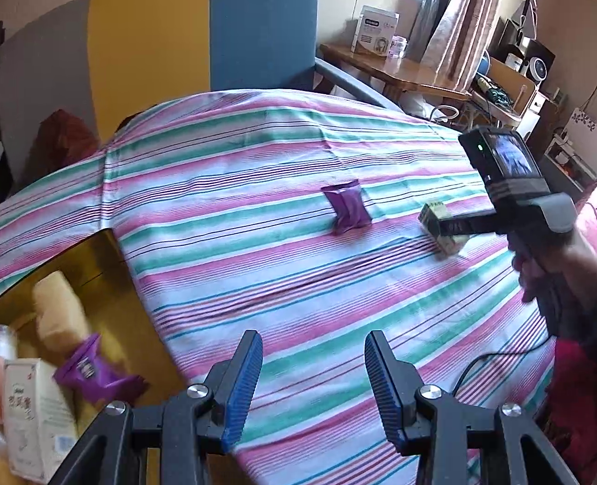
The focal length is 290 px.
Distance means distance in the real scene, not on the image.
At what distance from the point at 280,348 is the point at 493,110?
71.82 inches

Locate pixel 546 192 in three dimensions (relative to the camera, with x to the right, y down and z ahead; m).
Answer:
(0.234, -0.053, 0.190)

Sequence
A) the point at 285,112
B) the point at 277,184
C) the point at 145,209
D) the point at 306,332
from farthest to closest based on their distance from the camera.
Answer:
1. the point at 285,112
2. the point at 277,184
3. the point at 145,209
4. the point at 306,332

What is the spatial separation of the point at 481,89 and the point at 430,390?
193.0cm

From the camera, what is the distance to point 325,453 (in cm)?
17.4

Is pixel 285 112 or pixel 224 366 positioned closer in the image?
pixel 224 366

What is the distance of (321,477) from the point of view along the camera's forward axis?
159 mm

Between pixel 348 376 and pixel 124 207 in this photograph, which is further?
pixel 124 207

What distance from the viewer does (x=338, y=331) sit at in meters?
0.25

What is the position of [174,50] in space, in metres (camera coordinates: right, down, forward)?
(-0.373, -0.578, 0.646)

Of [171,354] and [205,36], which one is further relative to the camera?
[205,36]

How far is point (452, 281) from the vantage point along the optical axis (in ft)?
1.01

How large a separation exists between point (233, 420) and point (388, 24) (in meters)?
1.33

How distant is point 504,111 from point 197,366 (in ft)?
6.35

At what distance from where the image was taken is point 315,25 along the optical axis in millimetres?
781

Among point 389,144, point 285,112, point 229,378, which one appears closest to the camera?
point 229,378

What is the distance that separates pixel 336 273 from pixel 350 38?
53.42 inches

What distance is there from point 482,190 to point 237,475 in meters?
0.58

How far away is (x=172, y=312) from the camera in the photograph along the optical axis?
235 millimetres

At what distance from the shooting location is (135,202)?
0.32 m

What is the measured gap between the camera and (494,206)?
20.2 cm

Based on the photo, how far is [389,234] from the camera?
34.7 cm

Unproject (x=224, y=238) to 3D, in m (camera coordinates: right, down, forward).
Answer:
(-0.082, -0.005, 0.305)
